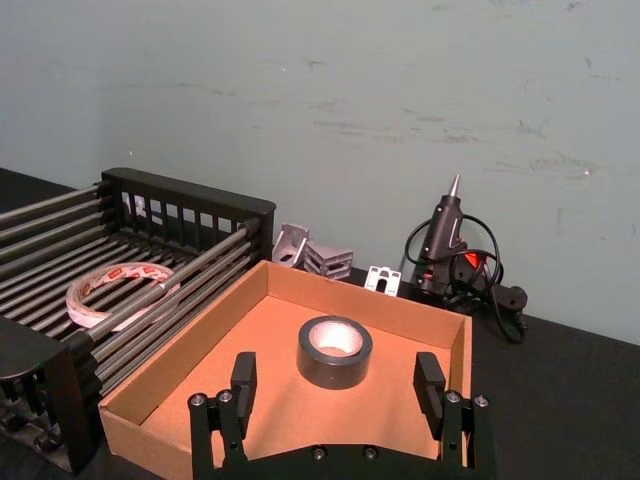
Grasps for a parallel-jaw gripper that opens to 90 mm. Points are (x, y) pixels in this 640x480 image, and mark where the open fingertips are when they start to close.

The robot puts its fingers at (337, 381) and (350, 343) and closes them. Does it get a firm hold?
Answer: No

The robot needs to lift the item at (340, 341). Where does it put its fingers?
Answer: [[284, 351], [381, 364]]

